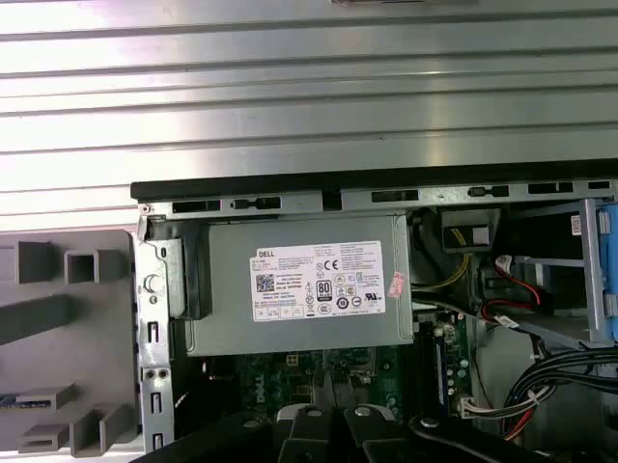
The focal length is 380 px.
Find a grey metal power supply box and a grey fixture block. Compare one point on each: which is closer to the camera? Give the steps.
Grey metal power supply box: pixel (301, 284), depth: about 22.4 cm
Grey fixture block: pixel (24, 318), depth: about 31.5 cm
Compare the depths: 22.4 < 31.5
Answer: grey metal power supply box
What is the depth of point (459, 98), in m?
0.391
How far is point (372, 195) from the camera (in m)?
0.218
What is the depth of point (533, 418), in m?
0.378
